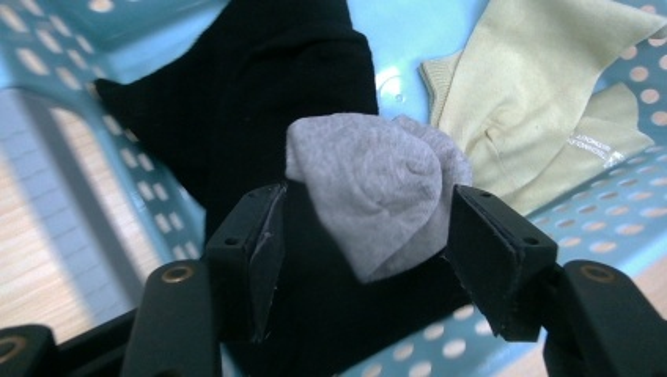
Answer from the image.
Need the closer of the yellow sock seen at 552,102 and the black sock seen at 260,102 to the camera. black sock
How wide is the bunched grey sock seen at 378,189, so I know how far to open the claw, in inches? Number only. 3.1
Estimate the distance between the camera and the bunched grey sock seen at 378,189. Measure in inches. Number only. 6.0
